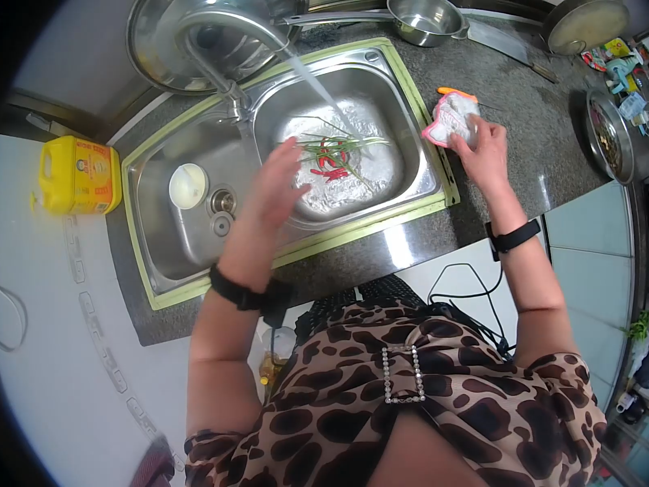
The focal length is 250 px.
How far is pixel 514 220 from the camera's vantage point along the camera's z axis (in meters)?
0.275

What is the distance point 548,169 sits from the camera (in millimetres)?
400

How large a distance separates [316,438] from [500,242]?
346 millimetres

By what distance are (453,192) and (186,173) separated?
0.704m

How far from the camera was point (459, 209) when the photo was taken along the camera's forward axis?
0.439 metres

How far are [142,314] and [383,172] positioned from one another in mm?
749

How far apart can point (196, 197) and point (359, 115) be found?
509mm

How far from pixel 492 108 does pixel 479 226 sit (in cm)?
28.4

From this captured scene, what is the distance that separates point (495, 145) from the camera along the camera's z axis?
0.300 meters

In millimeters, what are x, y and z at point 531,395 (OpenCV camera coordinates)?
(157, 122, 116)

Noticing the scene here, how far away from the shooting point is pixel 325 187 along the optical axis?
616mm

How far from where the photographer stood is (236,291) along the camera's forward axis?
28.5 cm

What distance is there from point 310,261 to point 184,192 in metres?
0.467

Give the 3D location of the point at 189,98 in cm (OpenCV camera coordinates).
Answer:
(-35.6, -36.1, 48.6)

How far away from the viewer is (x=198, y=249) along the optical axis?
678 mm

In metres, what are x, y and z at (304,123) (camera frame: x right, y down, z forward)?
(-0.059, -0.311, 0.599)

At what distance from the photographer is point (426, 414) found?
0.477 ft

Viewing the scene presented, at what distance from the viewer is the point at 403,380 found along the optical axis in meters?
0.177
